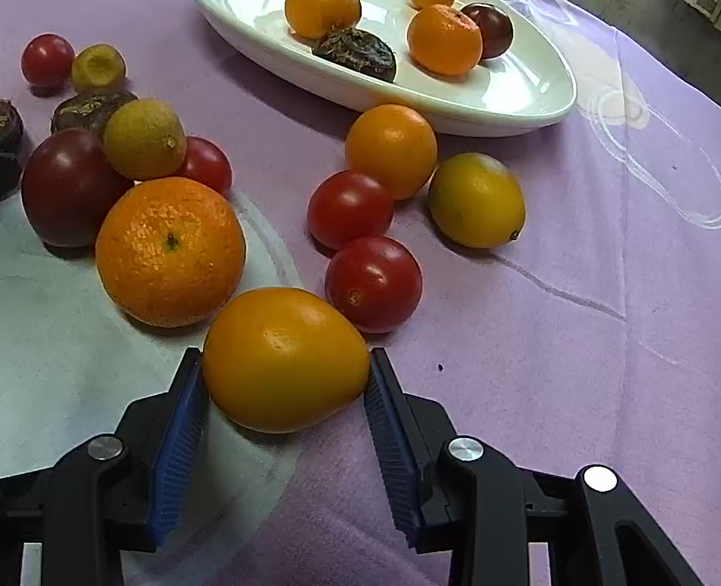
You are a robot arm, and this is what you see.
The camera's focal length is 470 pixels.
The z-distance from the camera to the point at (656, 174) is 276 mm.
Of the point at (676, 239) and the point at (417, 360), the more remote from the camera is the point at (676, 239).
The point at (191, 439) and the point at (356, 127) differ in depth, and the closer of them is the point at (191, 439).
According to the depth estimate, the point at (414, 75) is 245 mm from the camera.
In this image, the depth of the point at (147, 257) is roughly 112 mm.
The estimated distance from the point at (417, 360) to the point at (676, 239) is 207 mm.
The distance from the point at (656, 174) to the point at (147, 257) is 323 mm.
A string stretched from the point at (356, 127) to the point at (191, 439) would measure 127 mm.
